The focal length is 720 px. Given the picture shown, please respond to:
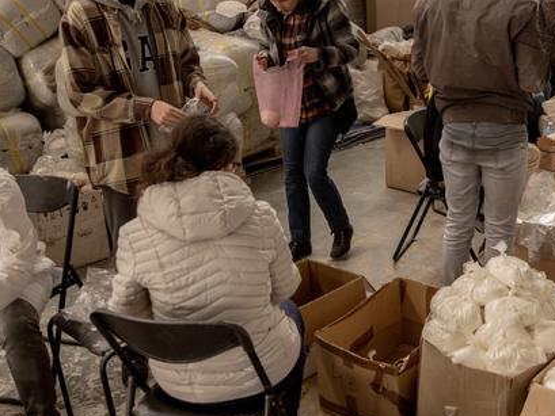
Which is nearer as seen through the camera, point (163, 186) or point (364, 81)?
point (163, 186)

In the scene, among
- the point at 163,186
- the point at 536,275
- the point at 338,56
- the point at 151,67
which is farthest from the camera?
the point at 338,56

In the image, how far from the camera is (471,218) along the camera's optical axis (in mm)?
2888

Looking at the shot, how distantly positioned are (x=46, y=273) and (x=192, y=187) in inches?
38.9

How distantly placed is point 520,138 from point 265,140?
2.96 meters

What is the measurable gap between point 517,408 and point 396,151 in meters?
3.01

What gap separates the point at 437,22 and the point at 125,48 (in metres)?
1.13

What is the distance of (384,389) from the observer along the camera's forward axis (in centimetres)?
227

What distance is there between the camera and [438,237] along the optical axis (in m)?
3.99

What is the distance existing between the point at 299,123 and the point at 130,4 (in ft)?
3.51

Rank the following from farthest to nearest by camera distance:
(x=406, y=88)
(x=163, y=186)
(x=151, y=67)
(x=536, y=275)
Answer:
(x=406, y=88)
(x=151, y=67)
(x=536, y=275)
(x=163, y=186)

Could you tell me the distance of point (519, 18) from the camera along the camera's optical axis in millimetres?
2388

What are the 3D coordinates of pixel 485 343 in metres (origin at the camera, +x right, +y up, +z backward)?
(0.60, -0.39, -2.04)

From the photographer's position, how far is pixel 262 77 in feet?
11.1

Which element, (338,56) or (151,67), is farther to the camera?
(338,56)

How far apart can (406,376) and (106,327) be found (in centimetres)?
97

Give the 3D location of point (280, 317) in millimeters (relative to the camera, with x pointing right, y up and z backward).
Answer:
(8, -306, -1987)

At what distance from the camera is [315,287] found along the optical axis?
299 cm

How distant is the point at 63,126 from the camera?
5046 mm

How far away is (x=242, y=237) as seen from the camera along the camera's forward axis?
1835mm

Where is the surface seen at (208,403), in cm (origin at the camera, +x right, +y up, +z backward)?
(-18, -51, -188)

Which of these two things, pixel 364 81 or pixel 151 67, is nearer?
pixel 151 67

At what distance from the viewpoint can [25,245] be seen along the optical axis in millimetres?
2291
